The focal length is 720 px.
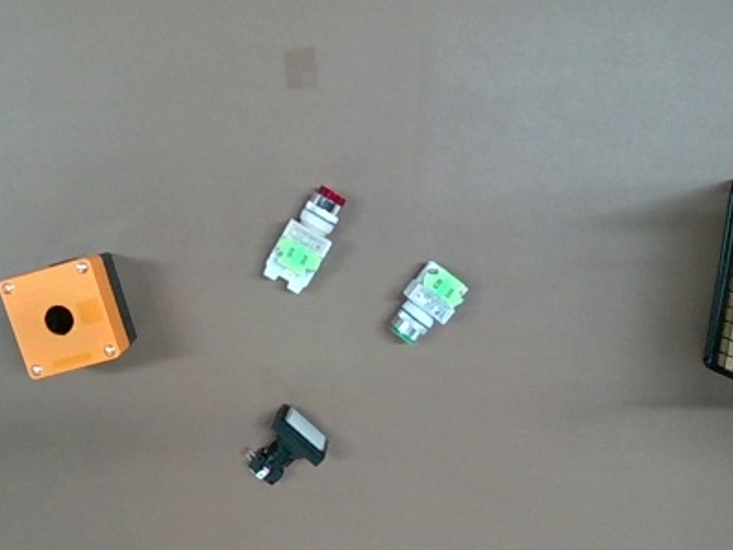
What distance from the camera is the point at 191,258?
573 mm

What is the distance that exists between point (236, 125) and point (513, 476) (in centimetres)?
37.6

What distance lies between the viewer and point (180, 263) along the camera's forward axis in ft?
1.880

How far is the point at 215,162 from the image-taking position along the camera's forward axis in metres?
0.566

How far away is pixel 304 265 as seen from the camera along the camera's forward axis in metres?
0.558

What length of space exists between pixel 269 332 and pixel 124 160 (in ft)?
0.585

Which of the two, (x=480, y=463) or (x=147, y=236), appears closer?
(x=147, y=236)

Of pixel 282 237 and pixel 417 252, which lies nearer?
pixel 282 237

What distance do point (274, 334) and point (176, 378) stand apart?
0.297 feet

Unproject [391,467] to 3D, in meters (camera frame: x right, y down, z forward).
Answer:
(0.021, 0.166, 0.611)

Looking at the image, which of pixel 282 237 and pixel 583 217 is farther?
pixel 583 217

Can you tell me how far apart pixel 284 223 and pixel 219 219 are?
0.052 meters

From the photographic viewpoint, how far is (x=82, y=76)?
54.8 cm

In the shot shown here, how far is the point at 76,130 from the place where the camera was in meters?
0.552

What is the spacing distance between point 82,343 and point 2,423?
0.452ft

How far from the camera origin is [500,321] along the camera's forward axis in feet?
1.986

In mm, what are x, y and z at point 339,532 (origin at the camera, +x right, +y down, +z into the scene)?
(-23, 226, 614)

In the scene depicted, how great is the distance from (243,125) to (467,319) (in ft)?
0.783

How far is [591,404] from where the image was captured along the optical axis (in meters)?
0.622

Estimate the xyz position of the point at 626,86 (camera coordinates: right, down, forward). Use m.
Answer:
(0.200, -0.145, 0.593)

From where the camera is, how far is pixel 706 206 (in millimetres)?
611
